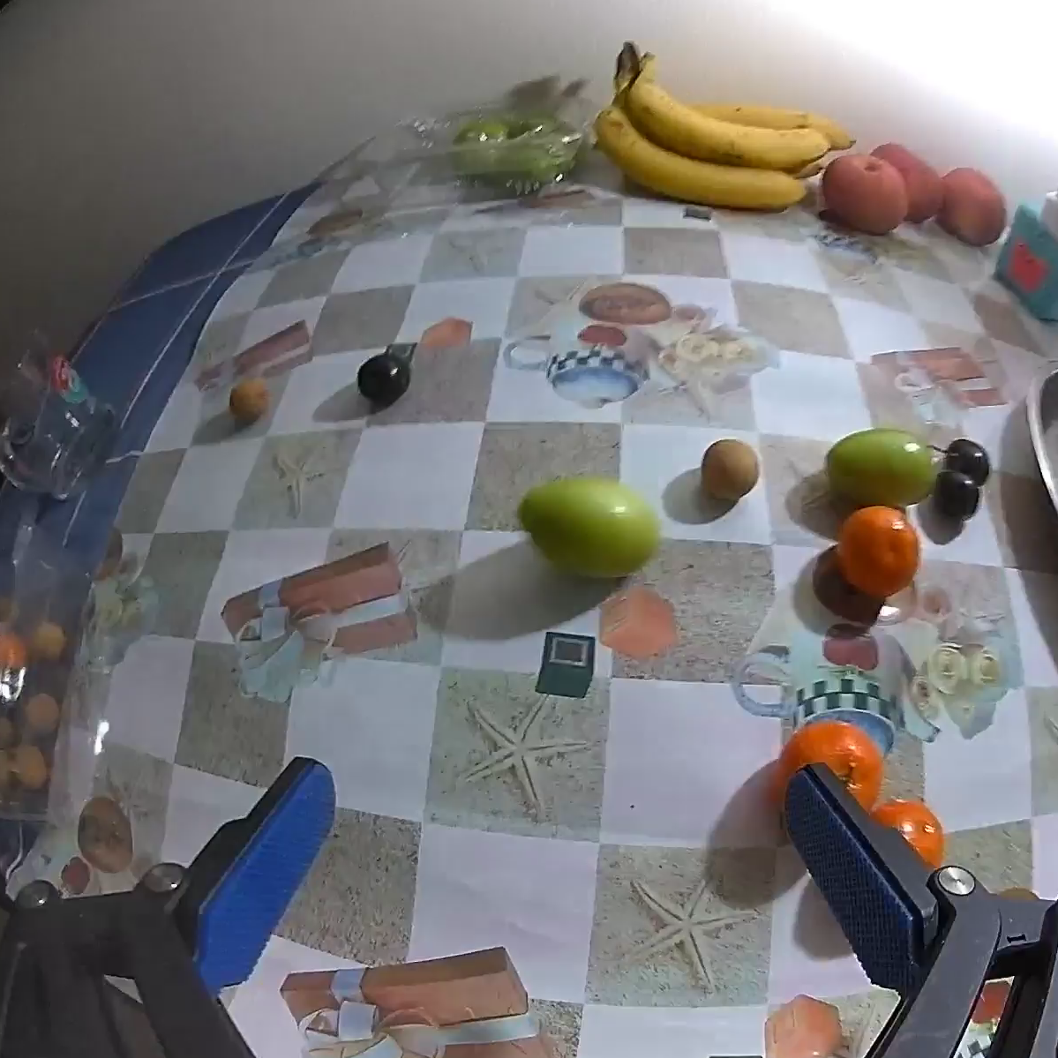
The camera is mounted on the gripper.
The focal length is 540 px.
<question>Listing them right to left as the camera sees them, which should I name first, the black ball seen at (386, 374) or the green fruit seen at (591, 526)?</question>
<answer>the green fruit</answer>
<question>If the items were listed from top to bottom as they appear in the image, would the black ball come after the orange fruit seen at (876, 553)?</question>
<answer>no</answer>
<question>When swapping the green fruit seen at (591, 526) and the black ball, which object travels toward the right of the frame: the black ball or the green fruit seen at (591, 526)?</question>
<answer>the black ball</answer>
